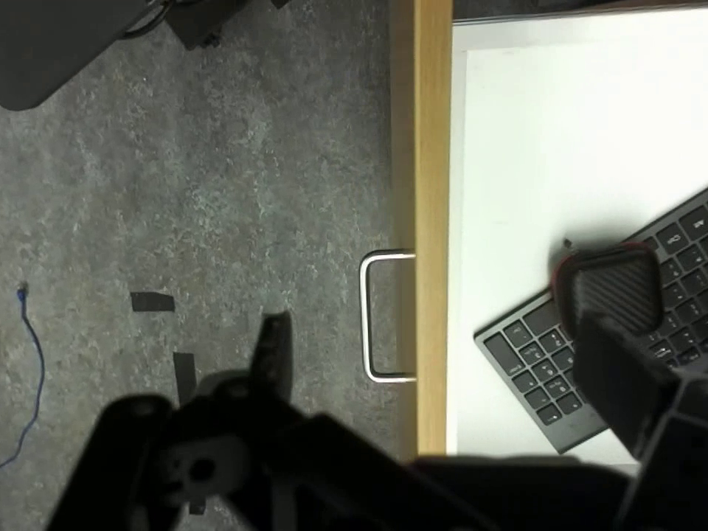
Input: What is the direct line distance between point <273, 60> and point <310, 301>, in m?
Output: 0.52 meters
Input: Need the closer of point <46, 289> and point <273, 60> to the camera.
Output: point <273, 60>
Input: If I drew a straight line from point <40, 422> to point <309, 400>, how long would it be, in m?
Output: 0.70 meters
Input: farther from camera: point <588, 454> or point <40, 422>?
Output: point <40, 422>
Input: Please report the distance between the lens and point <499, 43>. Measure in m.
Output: 0.29 meters
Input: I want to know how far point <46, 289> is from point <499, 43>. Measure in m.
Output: 1.23 meters
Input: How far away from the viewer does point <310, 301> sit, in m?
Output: 1.23 meters
